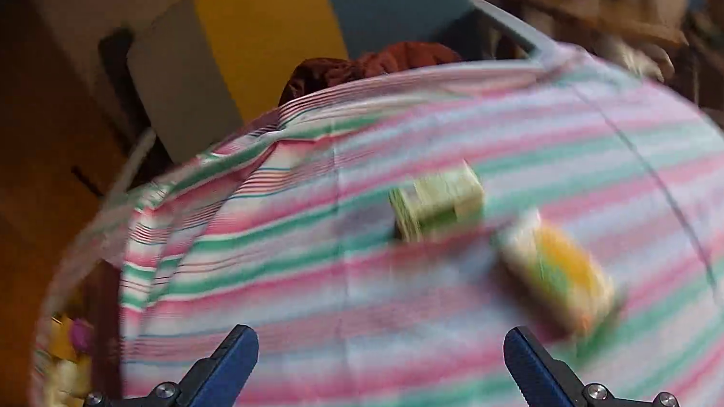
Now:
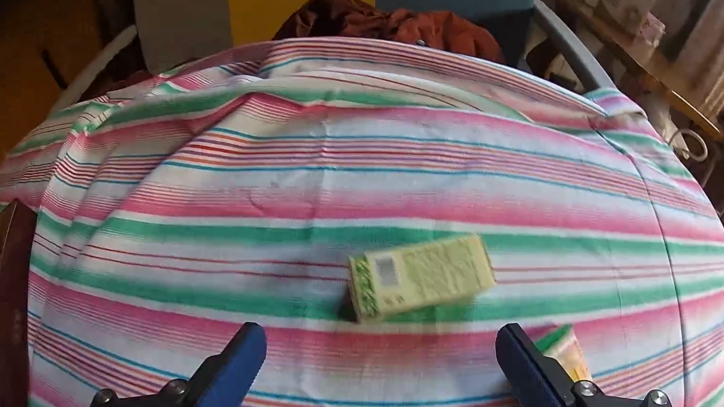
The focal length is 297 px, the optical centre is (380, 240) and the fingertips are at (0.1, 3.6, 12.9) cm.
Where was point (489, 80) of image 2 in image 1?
[439, 80]
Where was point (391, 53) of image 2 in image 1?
[363, 88]
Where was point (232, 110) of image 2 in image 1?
[268, 155]
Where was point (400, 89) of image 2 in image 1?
[375, 109]
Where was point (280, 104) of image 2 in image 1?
[299, 144]
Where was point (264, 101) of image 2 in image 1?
[287, 144]
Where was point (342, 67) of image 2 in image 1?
[332, 108]
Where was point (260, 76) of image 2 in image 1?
[279, 130]
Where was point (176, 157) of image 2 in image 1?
[236, 193]
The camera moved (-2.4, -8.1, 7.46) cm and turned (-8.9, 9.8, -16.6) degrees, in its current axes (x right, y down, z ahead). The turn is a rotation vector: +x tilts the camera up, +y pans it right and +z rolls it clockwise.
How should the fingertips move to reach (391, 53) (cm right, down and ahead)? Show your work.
In image 1: (363, 88)
Lens distortion: too large to triangulate
Estimated depth ≈ 21.9 cm
Right of the camera ≈ 1.0 cm
Down from the camera ≈ -16.1 cm
From the fingertips = (right, down, depth) - fingertips = (1.0, -16.1, 21.9) - (0.1, 3.6, 12.9) = (0.9, -19.7, 9.0) cm
Between the fingers? no
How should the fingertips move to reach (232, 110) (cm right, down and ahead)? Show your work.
In image 1: (268, 155)
Lens distortion: too large to triangulate
Estimated depth ≈ 19.0 cm
Right of the camera ≈ -11.3 cm
Down from the camera ≈ -9.9 cm
From the fingertips = (right, down, depth) - fingertips = (-11.3, -9.9, 19.0) - (0.1, 3.6, 12.9) = (-11.4, -13.5, 6.1) cm
Between the fingers? no
